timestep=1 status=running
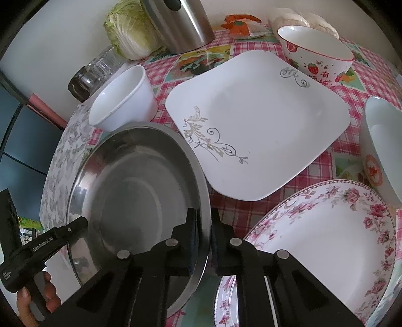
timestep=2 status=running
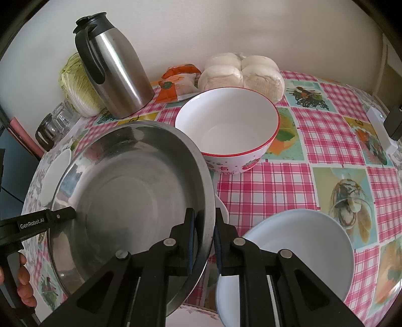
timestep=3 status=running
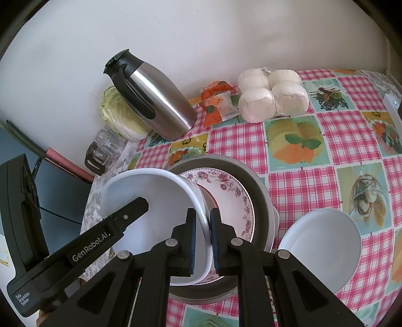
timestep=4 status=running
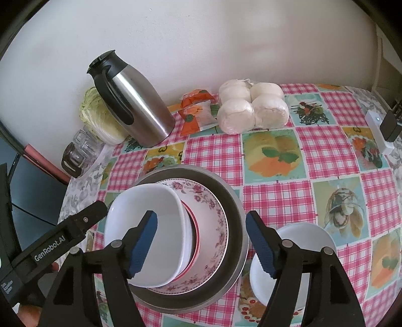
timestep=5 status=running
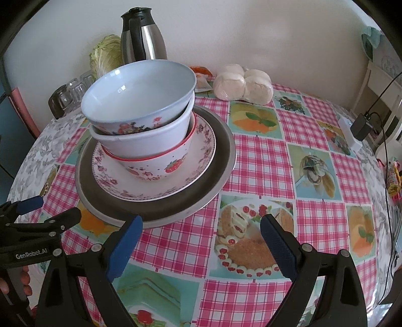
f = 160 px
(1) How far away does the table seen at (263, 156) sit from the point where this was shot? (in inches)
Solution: 10.0 inches
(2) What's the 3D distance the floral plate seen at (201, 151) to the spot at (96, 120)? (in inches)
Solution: 5.8 inches
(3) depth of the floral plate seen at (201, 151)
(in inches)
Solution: 8.5 inches
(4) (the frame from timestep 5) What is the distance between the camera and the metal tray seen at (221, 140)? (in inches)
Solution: 8.1 inches
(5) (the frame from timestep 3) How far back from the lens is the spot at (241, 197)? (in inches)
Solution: 8.2 inches
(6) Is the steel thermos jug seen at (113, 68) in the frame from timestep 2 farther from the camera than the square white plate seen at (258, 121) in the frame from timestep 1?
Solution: yes
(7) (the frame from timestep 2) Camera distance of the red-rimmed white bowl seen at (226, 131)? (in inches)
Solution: 8.1 inches
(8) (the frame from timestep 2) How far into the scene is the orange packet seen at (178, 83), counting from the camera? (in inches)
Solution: 10.2 inches
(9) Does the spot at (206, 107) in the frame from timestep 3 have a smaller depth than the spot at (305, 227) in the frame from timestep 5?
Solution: no
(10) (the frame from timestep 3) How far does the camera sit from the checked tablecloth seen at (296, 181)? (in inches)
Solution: 8.4 inches
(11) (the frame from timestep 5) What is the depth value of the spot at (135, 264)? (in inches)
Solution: 6.4 inches
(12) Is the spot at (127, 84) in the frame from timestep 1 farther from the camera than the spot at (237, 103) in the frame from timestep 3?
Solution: no
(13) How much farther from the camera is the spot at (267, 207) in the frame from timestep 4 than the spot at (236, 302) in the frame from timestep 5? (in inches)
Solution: 3.6 inches
